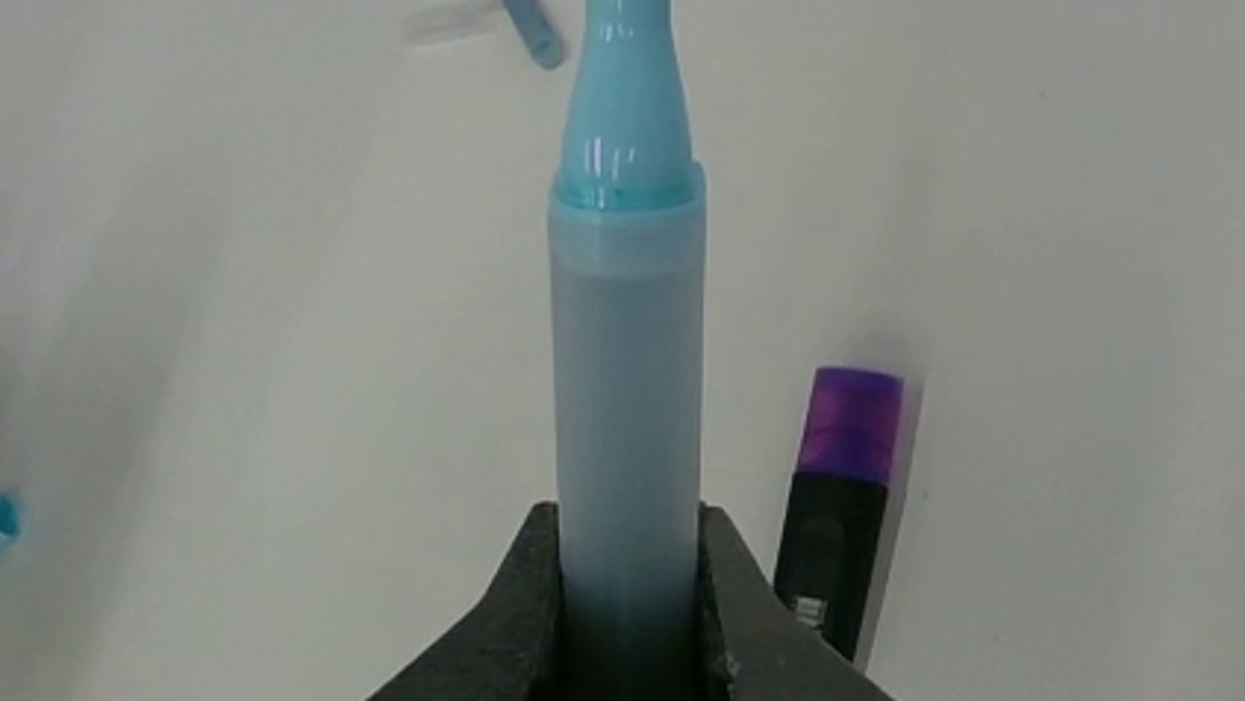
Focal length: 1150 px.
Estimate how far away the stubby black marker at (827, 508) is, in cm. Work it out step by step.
Physical size ≈ 2.5 cm
Edges: (790, 501), (880, 518)
Size in pixels = √((880 − 790)² + (518 − 501)²) = 92 px
Distance from the camera = focal length × physical size / size in pixels = 1150 × 2.5 / 92 = 31.2 cm
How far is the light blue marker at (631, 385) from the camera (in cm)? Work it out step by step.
Physical size ≈ 1.3 cm
Edges: (557, 385), (699, 385)
Size in pixels = 699 − 557 = 142 px
Distance from the camera = focal length × physical size / size in pixels = 1150 × 1.3 / 142 = 10.5 cm
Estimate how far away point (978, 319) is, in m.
0.335
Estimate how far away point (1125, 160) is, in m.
0.335
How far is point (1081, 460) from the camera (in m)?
0.309
